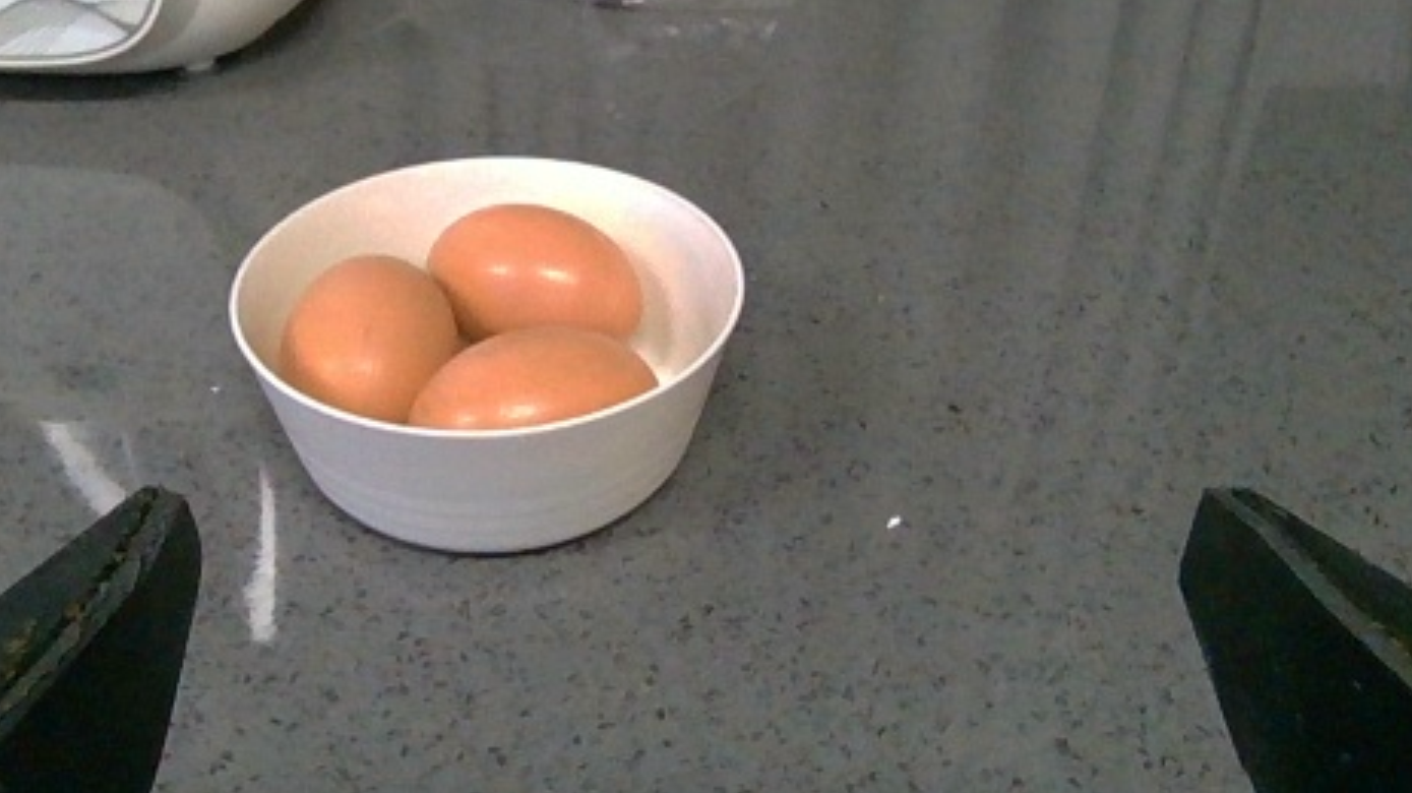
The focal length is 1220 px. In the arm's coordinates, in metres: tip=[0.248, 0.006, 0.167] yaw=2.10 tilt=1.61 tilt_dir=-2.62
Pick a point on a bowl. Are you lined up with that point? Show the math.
Bowl: at (489, 492)
Where the gripper would land if lowered straight down: below the picture
Error right in the picture ≈ -0.027 m
Error up in the picture ≈ 0.116 m
Picture right, in the arm's axes = (cos(yaw), sin(yaw)) = (cos(2.10), sin(2.10)) = (-0.505, 0.863)
Picture up, in the arm's axes = (-sin(yaw), cos(yaw)) = (-0.863, -0.505)
Move = error right × picture right + error up × picture up = -0.027 × (-0.505, 0.863) + 0.116 × (-0.863, -0.505) = (-0.086, -0.082) m
Goal = tip + move = (0.248, 0.006) + (-0.086, -0.082) = (0.162, -0.076) m
Distance to move = √((-0.086)² + (-0.082)²) = 0.119 m
Lined up (within 0.02 m)? 0.119 ≥ 0.02, so no
